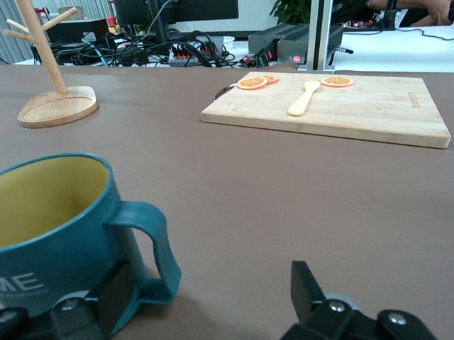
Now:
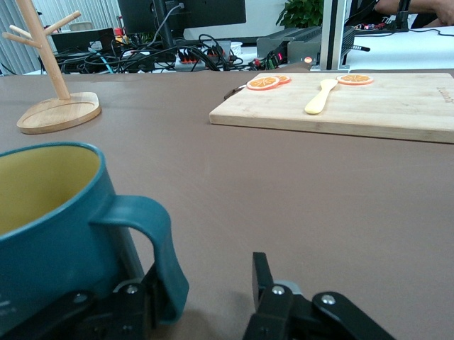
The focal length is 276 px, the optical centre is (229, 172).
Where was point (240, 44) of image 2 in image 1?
[232, 39]
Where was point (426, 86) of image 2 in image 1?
[399, 91]
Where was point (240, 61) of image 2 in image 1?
[232, 57]
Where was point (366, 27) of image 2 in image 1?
[355, 24]
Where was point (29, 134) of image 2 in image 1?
[30, 128]
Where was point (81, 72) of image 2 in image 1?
[75, 63]
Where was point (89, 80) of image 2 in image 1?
[83, 72]
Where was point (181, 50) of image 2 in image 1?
[175, 45]
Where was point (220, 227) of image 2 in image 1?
[209, 217]
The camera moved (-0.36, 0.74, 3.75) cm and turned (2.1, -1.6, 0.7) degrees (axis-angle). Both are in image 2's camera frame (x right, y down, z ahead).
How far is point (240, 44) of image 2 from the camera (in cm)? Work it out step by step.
Match in image 1: (232, 39)
Lens distortion: small
With the camera's turn undone = (232, 39) rotated by (-2.1, 1.6, -0.7) degrees = (238, 51)
Parallax in y = 51 - 44 = 7 px, too small to triangulate
Depth ≈ 95.0 cm
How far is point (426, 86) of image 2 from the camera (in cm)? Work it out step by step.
Match in image 1: (399, 91)
Lens distortion: small
With the camera's turn undone = (399, 91) rotated by (-2.1, 1.6, -0.7) degrees = (407, 98)
Parallax in x = 407 - 426 = -19 px
Pixels from centre = 407 - 229 = 178 px
Depth = (focal length * move right - pixels from centre * move ahead) / parallax = (276 * (-0.36) - 178 * 3.75) / (-19) = (-99.36 - 667.5) / (-19) = -766.86 / (-19) = 40.4 cm
